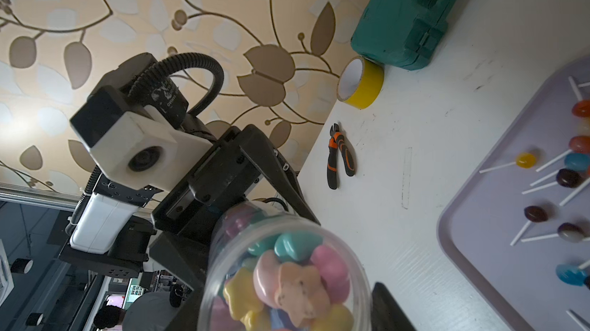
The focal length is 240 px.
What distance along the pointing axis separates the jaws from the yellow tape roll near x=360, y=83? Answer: About 16.1 inches, forward only.
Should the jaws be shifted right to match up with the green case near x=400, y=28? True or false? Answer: true
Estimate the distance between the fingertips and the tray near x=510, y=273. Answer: Something like 10.2 inches.
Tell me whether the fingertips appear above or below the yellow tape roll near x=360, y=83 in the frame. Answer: The fingertips appear below the yellow tape roll near x=360, y=83 in the frame.
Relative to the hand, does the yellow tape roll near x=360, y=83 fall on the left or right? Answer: Should be right.
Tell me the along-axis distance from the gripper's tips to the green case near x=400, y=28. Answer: Close to 14.0 inches.
